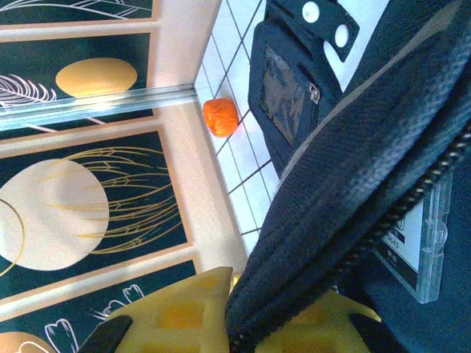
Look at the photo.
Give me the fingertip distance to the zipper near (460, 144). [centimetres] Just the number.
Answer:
6.7
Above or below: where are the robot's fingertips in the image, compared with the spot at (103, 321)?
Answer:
above
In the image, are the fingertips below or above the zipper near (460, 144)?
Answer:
below
